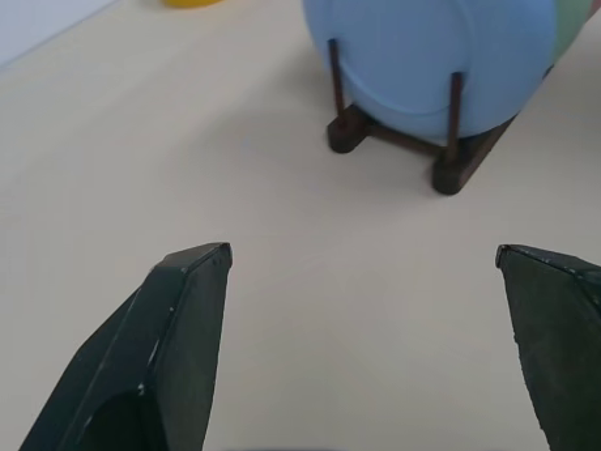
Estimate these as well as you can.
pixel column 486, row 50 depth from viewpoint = 29.4 cm.
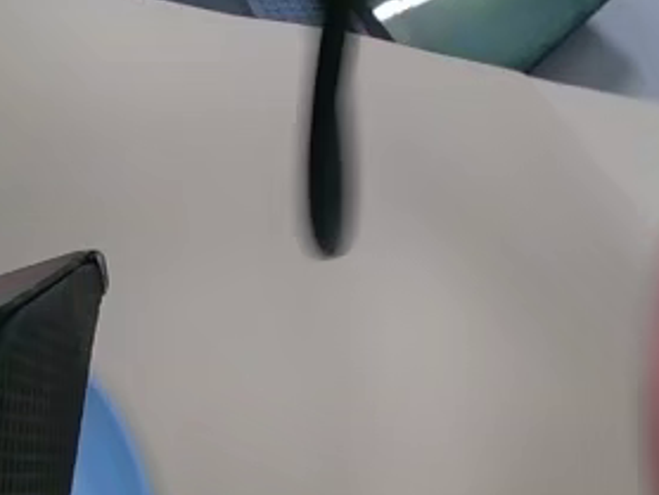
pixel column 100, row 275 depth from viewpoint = 10.4 cm.
